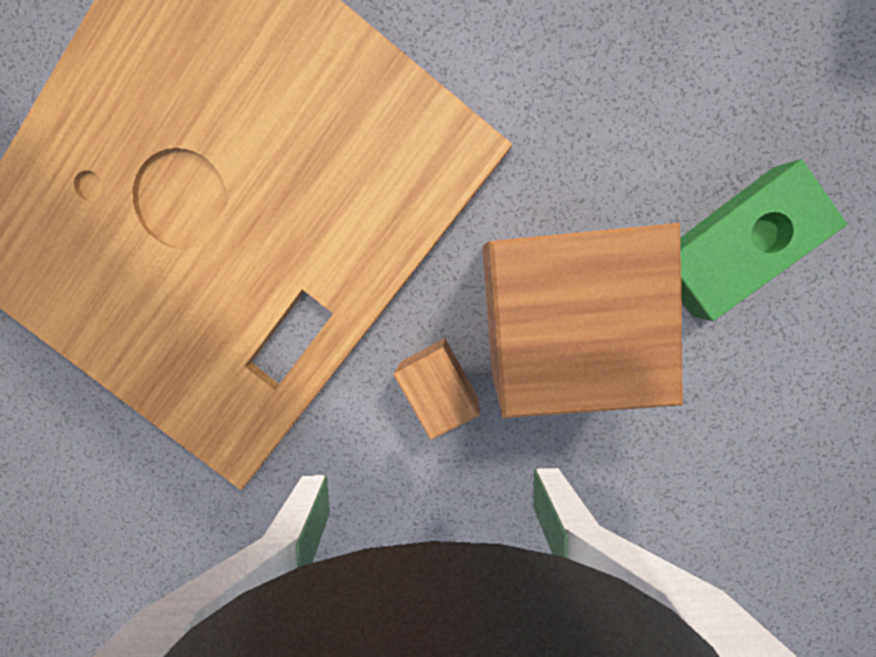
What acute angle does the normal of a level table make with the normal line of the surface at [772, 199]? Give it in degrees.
around 0°
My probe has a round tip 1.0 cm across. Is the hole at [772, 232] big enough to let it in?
yes
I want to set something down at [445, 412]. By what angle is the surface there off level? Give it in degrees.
around 0°
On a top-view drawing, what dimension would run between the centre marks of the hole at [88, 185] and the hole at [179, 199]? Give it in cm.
around 4.2 cm
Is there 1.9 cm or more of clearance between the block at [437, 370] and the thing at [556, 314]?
no
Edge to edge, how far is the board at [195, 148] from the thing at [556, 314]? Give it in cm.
around 1.7 cm
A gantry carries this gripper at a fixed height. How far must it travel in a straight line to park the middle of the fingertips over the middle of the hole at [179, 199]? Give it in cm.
around 15.0 cm
